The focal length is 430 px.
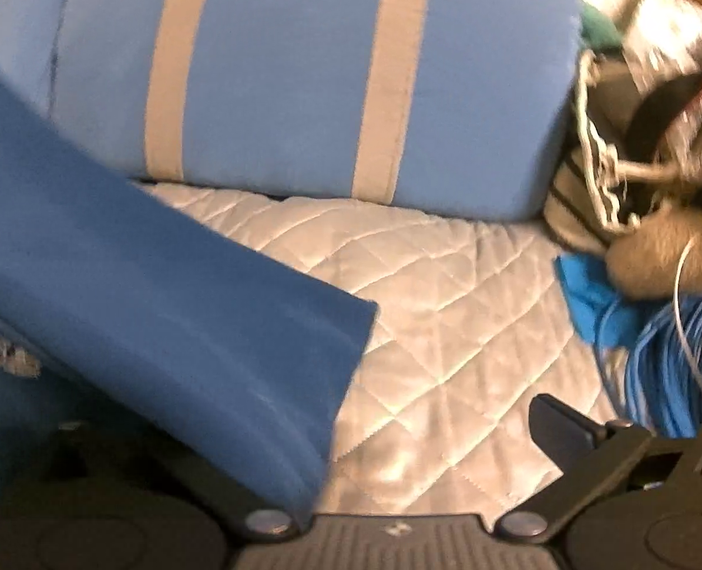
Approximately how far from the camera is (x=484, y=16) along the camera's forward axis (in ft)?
1.141

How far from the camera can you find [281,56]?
0.368 metres

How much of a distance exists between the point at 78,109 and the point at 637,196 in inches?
23.31

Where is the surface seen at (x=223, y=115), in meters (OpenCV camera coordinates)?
(-0.126, -0.163, 0.391)

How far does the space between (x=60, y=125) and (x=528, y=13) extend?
518 mm

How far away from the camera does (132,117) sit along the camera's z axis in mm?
394

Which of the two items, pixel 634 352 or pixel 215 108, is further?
pixel 215 108

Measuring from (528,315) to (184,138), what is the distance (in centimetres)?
36.2

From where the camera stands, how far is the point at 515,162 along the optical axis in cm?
40.4

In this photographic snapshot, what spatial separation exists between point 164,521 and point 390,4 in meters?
0.420

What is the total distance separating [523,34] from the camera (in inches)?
13.87

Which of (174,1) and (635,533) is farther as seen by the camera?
(174,1)

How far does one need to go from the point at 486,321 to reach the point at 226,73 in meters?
0.325

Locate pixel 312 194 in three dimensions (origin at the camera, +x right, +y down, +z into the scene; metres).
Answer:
(-0.038, -0.090, 0.430)

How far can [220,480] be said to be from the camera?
69 millimetres

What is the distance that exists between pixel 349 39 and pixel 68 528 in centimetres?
40.9

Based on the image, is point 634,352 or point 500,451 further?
point 634,352

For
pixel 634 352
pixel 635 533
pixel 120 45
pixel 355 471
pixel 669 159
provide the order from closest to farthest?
pixel 635 533
pixel 355 471
pixel 634 352
pixel 669 159
pixel 120 45

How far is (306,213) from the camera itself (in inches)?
15.12

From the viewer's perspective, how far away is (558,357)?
0.301 meters

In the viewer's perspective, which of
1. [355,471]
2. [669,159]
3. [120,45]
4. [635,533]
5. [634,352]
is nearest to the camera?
[635,533]

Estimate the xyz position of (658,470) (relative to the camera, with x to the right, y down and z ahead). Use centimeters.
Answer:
(6.3, 3.9, 6.9)

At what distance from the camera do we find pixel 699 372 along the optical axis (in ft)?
0.835
